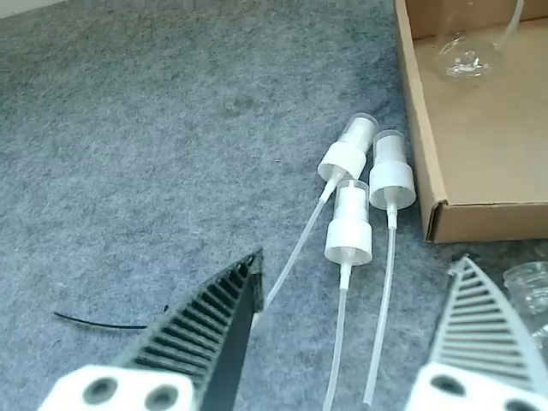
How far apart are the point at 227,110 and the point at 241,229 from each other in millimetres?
97

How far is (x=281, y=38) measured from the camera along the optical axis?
297 millimetres

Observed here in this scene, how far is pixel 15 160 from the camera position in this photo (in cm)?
30.8

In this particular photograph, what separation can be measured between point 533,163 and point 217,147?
18.2 cm

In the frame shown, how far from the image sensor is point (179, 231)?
0.235m

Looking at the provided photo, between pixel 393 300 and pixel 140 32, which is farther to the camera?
pixel 140 32

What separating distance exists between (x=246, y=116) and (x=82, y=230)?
0.434 ft

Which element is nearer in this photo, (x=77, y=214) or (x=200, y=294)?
(x=200, y=294)

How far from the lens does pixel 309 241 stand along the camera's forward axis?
21.1 centimetres

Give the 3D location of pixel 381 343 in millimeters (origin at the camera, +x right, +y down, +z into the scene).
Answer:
(49, 64, 177)

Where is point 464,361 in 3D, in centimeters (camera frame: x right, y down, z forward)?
(4.0, 3.3, 8.2)

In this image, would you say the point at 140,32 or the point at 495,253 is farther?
the point at 140,32

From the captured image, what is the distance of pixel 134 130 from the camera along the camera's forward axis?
29.0 centimetres

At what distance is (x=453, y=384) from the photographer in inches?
2.85

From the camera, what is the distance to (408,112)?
0.212 meters

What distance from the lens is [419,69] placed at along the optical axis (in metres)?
0.246

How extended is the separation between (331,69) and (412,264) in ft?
0.484

